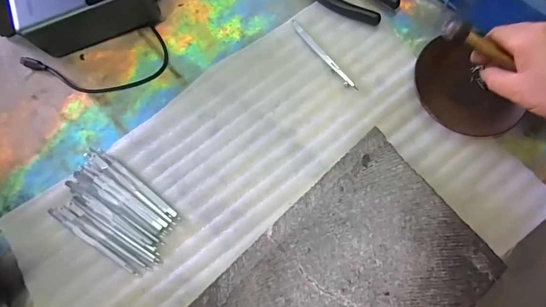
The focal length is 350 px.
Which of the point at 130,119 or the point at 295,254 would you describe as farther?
the point at 130,119

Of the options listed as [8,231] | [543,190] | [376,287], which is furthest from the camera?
[8,231]

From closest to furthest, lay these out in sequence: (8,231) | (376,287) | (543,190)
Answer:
(376,287) → (543,190) → (8,231)

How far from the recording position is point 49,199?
1.186ft

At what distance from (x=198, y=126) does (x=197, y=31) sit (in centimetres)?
11.3

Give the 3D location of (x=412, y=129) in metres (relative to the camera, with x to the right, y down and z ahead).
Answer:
(0.145, -0.024, 0.348)

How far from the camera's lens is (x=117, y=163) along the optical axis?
362mm

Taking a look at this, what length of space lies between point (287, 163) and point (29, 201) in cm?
25.8

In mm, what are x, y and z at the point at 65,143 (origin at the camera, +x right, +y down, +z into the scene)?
(-213, -11, 378)

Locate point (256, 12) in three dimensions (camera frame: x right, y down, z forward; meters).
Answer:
(-0.018, -0.162, 0.393)

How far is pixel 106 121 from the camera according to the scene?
0.378m

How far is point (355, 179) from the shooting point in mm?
287

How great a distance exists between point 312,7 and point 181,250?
0.956 feet

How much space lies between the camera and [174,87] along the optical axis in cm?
38.2

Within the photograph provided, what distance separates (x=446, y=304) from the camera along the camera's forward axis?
0.865ft

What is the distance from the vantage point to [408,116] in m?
0.351

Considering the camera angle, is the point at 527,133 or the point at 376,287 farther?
the point at 527,133

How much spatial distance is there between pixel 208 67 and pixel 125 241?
19.4 centimetres

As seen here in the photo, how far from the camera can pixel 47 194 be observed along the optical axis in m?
0.362

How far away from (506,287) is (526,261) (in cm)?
4.3

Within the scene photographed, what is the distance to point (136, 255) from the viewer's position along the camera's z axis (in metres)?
0.343

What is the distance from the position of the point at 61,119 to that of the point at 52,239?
0.404ft

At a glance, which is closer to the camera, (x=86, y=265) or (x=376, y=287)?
(x=376, y=287)
